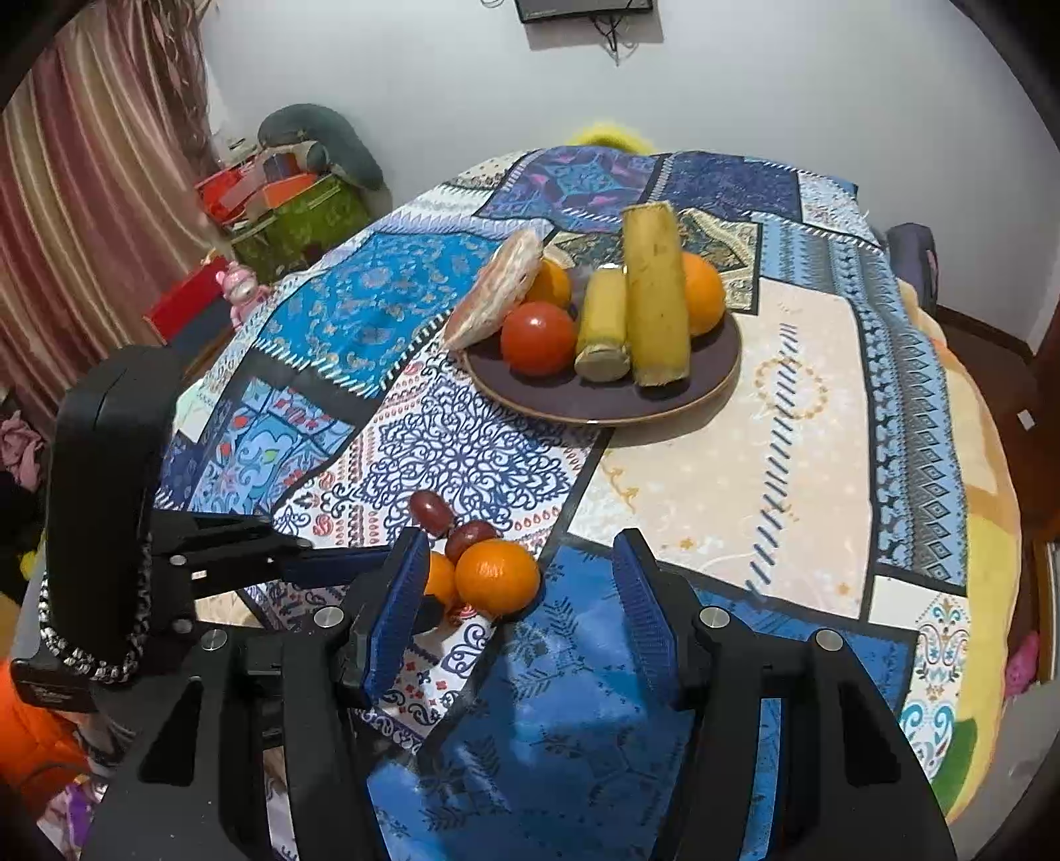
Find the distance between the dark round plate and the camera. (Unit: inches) about 10 inches
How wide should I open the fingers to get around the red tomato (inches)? about 2 inches
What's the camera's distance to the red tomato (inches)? about 10 inches
